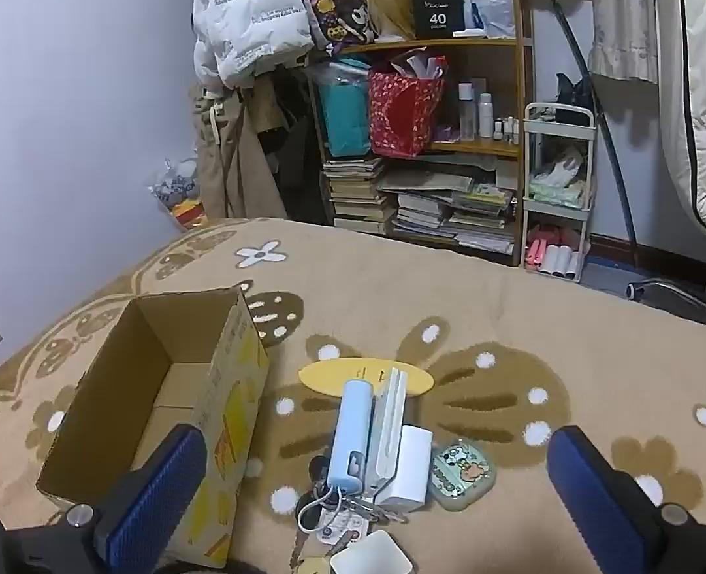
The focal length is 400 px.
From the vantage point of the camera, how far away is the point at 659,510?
0.183ft

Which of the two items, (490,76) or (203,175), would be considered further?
(203,175)

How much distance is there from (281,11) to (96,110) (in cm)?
79.4

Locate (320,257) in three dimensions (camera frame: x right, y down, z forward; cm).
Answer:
(-5.2, -4.7, 64.5)

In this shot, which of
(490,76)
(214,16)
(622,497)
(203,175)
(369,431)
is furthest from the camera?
(203,175)

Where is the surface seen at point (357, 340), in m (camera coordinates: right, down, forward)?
(0.005, 0.063, 0.472)

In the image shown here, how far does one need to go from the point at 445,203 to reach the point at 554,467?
1229 millimetres

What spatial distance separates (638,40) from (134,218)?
69.45 inches

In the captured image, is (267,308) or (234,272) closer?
(267,308)

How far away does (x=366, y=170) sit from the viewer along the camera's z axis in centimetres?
129.0

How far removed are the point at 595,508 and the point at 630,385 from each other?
14.53 inches

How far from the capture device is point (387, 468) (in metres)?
0.28

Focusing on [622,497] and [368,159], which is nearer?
[622,497]

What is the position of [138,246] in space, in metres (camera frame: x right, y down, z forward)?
(-0.845, -0.170, 1.427)

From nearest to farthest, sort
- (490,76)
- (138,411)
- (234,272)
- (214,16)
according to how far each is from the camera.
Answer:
(138,411) < (234,272) < (214,16) < (490,76)

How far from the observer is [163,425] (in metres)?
0.39

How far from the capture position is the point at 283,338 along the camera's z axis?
0.49 meters

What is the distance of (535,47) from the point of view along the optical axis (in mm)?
1032

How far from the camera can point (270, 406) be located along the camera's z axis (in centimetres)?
41.0

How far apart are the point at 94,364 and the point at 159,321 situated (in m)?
0.10

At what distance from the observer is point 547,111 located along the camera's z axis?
91.3cm

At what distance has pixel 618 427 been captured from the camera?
30.7 cm

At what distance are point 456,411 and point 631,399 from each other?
188 millimetres
